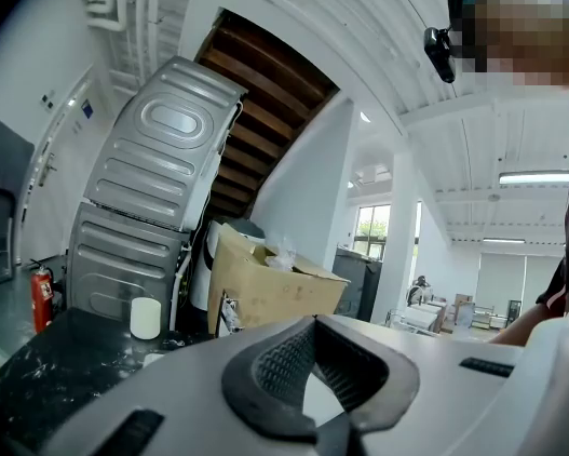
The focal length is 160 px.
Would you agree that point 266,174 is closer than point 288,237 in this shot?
No

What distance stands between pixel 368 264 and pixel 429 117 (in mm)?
1698

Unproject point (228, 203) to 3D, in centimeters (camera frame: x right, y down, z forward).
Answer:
(-83.1, -36.1, 239.2)

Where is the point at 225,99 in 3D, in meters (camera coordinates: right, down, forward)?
(-0.332, -0.677, 0.742)

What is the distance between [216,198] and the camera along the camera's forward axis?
229.7cm

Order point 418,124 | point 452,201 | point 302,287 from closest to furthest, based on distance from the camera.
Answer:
point 302,287, point 418,124, point 452,201

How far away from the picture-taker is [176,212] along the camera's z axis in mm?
669

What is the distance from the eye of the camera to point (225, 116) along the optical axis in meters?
0.756

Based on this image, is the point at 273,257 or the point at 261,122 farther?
the point at 261,122

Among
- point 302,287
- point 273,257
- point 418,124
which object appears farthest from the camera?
point 418,124

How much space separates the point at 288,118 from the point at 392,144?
120.8cm

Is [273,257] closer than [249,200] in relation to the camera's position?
Yes

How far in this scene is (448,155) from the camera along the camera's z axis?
1.485m

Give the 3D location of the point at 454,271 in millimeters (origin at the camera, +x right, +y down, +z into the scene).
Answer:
(4903, 1233, 3142)

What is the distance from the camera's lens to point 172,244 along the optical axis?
65.4 cm

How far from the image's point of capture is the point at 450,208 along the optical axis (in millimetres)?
2369

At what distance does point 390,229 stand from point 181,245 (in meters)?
1.773

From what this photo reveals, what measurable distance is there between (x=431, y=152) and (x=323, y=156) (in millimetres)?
1732

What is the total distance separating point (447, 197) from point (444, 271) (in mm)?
2879

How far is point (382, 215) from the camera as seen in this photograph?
3714mm

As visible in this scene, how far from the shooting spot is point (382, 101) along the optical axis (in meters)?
1.142

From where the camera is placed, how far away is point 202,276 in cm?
128.8

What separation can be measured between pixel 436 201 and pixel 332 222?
9.403 ft
